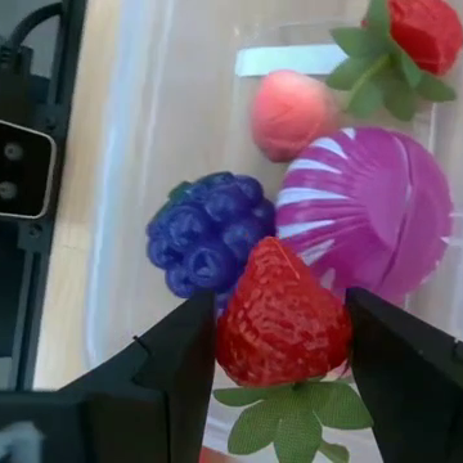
Input: Which side of the tupperware would I tap, right or left as seen in the image, to move it closer to the red strawberry at (x=284, y=326)?
Output: left
Input: Would a person facing the camera see the red strawberry at (x=284, y=326) to the left of the fruit at (x=214, y=219)?
Output: yes
Input: If a grayscale depth render shows close things white and distant things black, which would be blacker, the fruit at (x=214, y=219) or the tupperware?
Output: the tupperware
